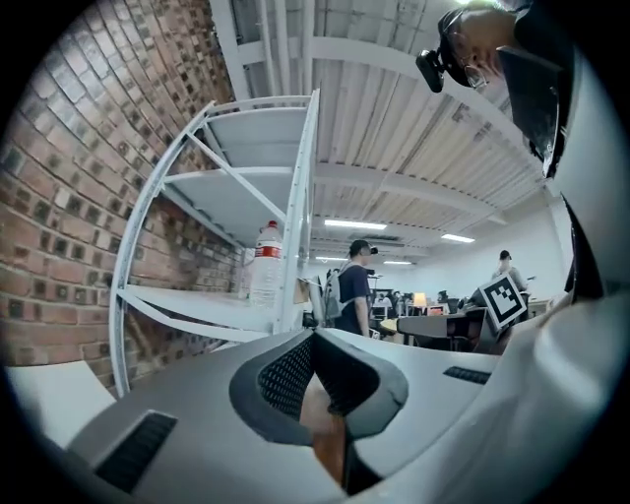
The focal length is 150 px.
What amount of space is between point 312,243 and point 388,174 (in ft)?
9.992

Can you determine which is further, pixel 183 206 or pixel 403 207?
pixel 403 207

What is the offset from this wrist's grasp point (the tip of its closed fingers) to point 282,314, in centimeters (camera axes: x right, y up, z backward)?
(-6.9, -6.8, -15.1)

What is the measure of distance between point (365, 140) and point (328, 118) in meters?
0.573

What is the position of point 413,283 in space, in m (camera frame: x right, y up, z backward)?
(3.218, -1.114, -4.258)

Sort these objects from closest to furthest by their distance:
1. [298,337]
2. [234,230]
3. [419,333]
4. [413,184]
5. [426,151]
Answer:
1. [298,337]
2. [419,333]
3. [234,230]
4. [426,151]
5. [413,184]

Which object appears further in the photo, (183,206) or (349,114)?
(349,114)

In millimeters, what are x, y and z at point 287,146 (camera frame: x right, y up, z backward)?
(-154, 594, -743)

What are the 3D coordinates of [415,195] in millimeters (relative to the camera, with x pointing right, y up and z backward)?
(1719, 929, -2169)

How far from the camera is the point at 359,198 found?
9.439 feet

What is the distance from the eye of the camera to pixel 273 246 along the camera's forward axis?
1.706 ft

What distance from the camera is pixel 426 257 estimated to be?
4.405 meters

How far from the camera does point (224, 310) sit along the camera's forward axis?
0.367 meters

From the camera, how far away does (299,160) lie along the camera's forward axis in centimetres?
36.7

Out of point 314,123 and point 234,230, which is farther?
point 234,230

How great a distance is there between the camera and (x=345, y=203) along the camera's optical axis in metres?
3.093

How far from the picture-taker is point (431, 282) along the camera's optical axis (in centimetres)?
414.8

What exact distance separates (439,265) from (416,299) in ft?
12.965

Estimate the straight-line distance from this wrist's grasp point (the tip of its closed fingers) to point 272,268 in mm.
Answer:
428

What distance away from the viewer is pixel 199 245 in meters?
0.759

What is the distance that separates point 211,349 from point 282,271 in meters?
1.096

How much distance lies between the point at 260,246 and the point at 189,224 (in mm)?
516

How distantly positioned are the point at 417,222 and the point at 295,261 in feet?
14.169

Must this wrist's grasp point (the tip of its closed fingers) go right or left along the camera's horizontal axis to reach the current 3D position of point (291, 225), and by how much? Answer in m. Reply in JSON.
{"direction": "left", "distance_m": 0.057}

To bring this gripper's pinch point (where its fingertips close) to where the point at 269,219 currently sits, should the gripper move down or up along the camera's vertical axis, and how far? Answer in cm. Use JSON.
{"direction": "up", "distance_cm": 20.7}

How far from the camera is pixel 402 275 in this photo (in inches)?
171.23

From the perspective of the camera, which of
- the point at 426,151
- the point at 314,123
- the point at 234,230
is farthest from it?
the point at 426,151
